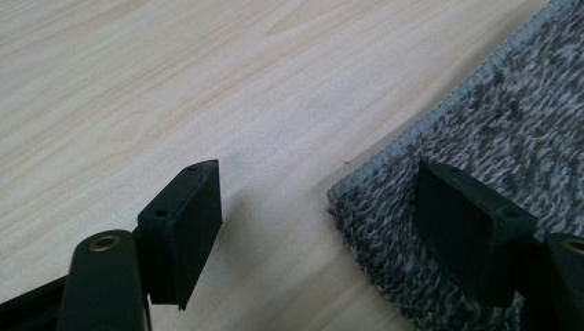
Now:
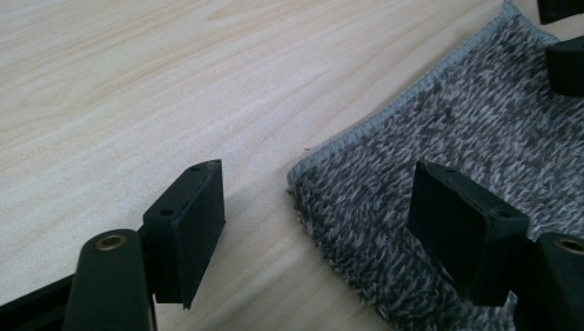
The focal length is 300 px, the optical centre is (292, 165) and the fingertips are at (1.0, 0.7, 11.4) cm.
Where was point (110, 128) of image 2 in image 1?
[177, 161]
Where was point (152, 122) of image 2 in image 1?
[216, 152]
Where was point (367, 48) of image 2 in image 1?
[446, 52]
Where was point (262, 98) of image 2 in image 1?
[327, 122]
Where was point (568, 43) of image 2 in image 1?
out of view
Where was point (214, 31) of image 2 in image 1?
[272, 47]
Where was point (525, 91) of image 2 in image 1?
out of view
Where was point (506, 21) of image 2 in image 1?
out of view
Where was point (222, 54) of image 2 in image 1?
[282, 73]
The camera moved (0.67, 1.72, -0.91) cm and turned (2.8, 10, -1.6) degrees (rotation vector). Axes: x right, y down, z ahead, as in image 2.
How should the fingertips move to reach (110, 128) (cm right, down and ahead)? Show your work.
In image 1: (177, 161)
Lens distortion: small
With the camera's turn undone = (177, 161) rotated by (-2.8, -10, 1.6) degrees = (112, 172)
Disparity in y = 172 − 128 = 44 px
Pixels from centre = 172 − 165 = 7 px
Depth = (focal length × move down − pixels from centre × move ahead) ÷ disparity = (300 × 1.72 − 7 × (-0.91)) ÷ 44 = (516 − (-6.37)) ÷ 44 = 522.37 ÷ 44 = 11.9 cm
Right of the camera = (x − centre x) × depth ÷ focal length = (110 − 292) × 11.9 ÷ 300 = -7.2 cm
Down from the camera = (y − centre y) × depth ÷ focal length = (128 − 165) × 11.9 ÷ 300 = -1.5 cm
Offset = (right, down, depth) − fingertips = (-7.2, -1.5, 11.9) − (1.0, 0.7, 11.4) = (-8.2, -2.2, 0.5) cm
Is that point where the fingertips would close? no
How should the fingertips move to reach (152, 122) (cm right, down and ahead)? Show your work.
In image 1: (216, 152)
Lens distortion: small
With the camera's turn undone = (216, 152) rotated by (-2.8, -10, 1.6) degrees = (157, 163)
Disparity in y = 163 − 122 = 41 px
Pixels from centre = 163 − 165 = -2 px
Depth = (focal length × move down − pixels from centre × move ahead) ÷ disparity = (300 × 1.72 − (-2) × (-0.91)) ÷ 41 = (516 − 1.82) ÷ 41 = 514.18 ÷ 41 = 12.5 cm
Right of the camera = (x − centre x) × depth ÷ focal length = (152 − 292) × 12.5 ÷ 300 = -5.8 cm
Down from the camera = (y − centre y) × depth ÷ focal length = (122 − 165) × 12.5 ÷ 300 = -1.8 cm
Offset = (right, down, depth) − fingertips = (-5.8, -1.8, 12.5) − (1.0, 0.7, 11.4) = (-6.8, -2.5, 1.1) cm
Is that point where the fingertips would close? no
